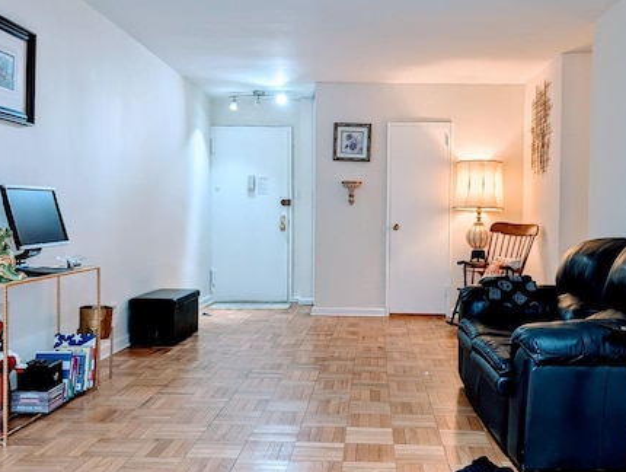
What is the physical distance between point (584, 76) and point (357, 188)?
94.3 inches

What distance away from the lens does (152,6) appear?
3.97 meters

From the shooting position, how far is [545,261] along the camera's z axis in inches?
201

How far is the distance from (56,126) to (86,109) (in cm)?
41

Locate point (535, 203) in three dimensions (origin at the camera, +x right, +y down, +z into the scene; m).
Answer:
(2.11, -0.31, 5.49)

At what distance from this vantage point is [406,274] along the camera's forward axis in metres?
6.03

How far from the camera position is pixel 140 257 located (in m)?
4.96

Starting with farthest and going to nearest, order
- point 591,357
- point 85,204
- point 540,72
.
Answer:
point 540,72
point 85,204
point 591,357

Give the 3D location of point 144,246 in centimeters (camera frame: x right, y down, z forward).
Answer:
(-139, 9, 504)

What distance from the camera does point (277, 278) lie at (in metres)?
6.99

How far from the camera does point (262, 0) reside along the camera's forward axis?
3.79 meters

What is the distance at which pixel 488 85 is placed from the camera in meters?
5.96

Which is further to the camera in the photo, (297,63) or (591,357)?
(297,63)

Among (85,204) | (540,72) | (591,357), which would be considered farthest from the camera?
(540,72)

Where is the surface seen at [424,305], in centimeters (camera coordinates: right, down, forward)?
(115, 71, 602)

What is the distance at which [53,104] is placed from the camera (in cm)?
363

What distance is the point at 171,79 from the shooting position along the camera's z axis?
18.6 ft

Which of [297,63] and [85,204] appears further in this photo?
[297,63]

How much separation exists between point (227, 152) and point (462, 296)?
4226 mm

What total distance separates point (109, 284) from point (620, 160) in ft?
11.7

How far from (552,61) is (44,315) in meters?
4.35

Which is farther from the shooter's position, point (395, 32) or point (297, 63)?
point (297, 63)

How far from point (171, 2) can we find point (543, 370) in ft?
10.4
